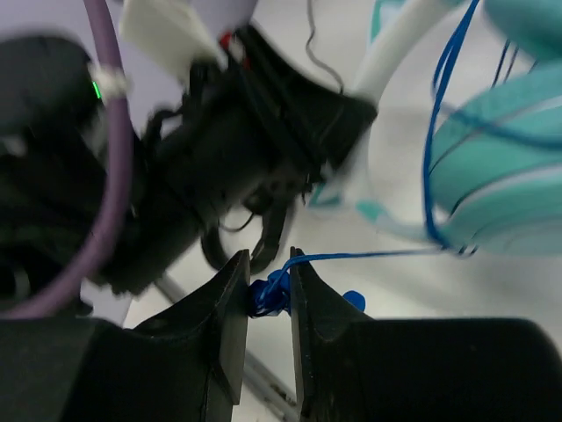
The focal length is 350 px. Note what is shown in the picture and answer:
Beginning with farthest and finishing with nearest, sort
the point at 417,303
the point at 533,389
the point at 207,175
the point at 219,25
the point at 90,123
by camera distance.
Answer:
the point at 219,25 → the point at 417,303 → the point at 207,175 → the point at 90,123 → the point at 533,389

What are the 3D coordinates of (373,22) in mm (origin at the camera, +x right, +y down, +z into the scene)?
(62, -129, 233)

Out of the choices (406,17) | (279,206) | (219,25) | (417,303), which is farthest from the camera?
(219,25)

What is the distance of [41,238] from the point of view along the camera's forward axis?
129 mm

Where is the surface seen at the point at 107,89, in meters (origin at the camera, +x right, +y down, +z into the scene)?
(-0.057, -0.040, 0.111)

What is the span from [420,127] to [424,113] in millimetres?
15

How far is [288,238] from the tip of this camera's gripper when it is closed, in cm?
28.1

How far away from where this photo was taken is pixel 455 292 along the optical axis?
0.897 ft

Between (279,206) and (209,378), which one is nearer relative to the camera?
(209,378)

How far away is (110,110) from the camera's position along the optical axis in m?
0.11

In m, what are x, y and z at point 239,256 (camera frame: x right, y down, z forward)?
(-0.017, 0.017, 0.137)

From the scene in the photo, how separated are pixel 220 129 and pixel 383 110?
0.25 m

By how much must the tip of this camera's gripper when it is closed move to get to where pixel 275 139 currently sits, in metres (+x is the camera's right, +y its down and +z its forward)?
(0.001, -0.058, 0.033)

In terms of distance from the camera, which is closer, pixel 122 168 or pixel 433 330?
pixel 433 330

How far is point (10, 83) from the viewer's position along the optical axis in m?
0.09

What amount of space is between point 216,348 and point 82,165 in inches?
3.01

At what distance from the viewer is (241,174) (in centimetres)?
18.4

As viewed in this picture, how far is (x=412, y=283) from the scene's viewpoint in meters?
0.30

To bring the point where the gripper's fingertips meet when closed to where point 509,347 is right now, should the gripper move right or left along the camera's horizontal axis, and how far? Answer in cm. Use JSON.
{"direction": "right", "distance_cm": 2.6}

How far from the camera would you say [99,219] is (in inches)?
4.89

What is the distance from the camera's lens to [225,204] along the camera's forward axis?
0.607 ft

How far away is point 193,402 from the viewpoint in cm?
6.5

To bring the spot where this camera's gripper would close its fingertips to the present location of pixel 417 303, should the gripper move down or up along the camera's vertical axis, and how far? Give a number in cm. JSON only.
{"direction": "down", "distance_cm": 5.7}

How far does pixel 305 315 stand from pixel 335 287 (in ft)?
0.93

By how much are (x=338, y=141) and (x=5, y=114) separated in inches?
6.66

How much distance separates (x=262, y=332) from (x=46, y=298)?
31.5 cm

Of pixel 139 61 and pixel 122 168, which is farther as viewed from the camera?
pixel 139 61
